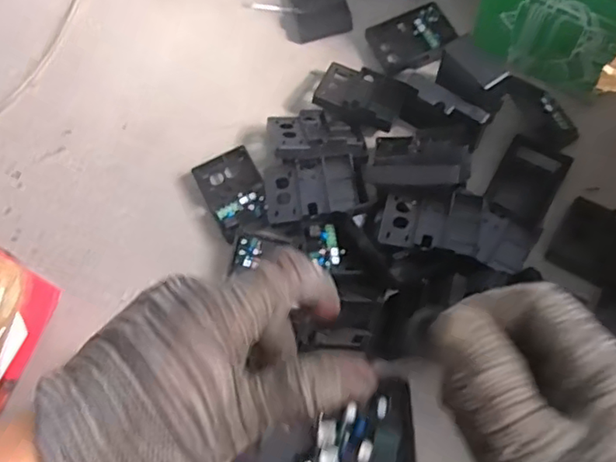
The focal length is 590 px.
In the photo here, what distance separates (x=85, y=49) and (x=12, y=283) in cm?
44.1

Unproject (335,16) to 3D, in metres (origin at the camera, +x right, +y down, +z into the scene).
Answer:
(0.044, -0.336, 0.931)

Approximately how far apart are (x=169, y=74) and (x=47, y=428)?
2.636 feet

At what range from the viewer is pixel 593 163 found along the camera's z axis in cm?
82.3

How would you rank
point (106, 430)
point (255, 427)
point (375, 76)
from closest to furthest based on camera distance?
1. point (106, 430)
2. point (255, 427)
3. point (375, 76)

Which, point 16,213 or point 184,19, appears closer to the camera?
point 16,213

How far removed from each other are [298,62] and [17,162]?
458 millimetres

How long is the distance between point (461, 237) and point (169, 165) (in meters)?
0.441

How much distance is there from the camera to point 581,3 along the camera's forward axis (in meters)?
0.738

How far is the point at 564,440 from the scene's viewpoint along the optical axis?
0.679 feet

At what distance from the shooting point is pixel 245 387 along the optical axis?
248mm

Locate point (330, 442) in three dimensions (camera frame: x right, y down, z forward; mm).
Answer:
(11, 101, 282)

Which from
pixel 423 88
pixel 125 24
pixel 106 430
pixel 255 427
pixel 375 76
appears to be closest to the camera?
pixel 106 430

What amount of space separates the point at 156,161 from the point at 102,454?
71.1cm

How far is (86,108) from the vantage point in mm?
929

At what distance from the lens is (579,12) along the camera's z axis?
0.744 meters

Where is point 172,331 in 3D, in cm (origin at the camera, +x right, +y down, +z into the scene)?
(-5.5, 4.1, 24.0)

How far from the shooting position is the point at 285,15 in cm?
95.7

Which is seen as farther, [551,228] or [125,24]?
[125,24]

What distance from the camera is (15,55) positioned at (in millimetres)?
966

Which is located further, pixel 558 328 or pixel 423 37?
pixel 423 37

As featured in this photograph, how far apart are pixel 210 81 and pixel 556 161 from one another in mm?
536

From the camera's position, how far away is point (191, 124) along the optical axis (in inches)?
35.92
